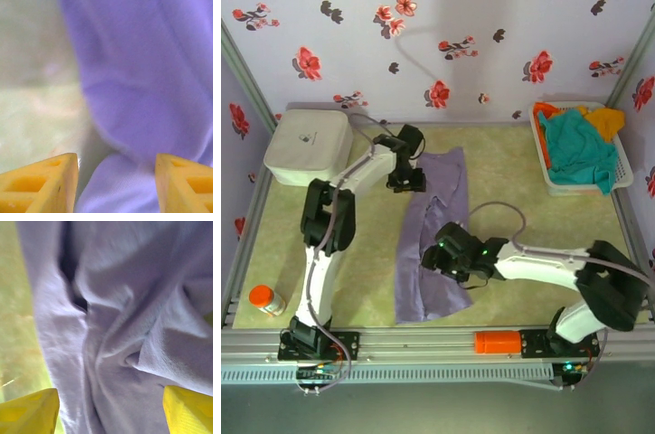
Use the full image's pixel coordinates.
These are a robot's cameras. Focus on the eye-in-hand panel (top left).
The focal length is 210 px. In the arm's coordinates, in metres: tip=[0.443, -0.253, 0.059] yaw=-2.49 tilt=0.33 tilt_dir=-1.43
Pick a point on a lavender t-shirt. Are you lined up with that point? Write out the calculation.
Lavender t-shirt: at (172, 63)
Where the gripper would land: (107, 121)
Offset right in the picture ≈ 0.040 m
Offset up in the picture ≈ 0.034 m
Picture right, in the arm's axes = (cos(yaw), sin(yaw)) = (cos(-2.49), sin(-2.49)) = (-0.795, -0.606)
Picture up, in the arm's axes = (-sin(yaw), cos(yaw)) = (0.606, -0.795)
Move = offset right × picture right + offset up × picture up = 0.040 × (-0.795, -0.606) + 0.034 × (0.606, -0.795) = (-0.011, -0.051) m
Target = tip + move = (0.443, -0.253) + (-0.011, -0.051) = (0.432, -0.304) m
Length of the move = √((-0.011)² + (-0.051)²) = 0.052 m
Lined up (within 0.02 m)? 0.052 ≥ 0.02, so no
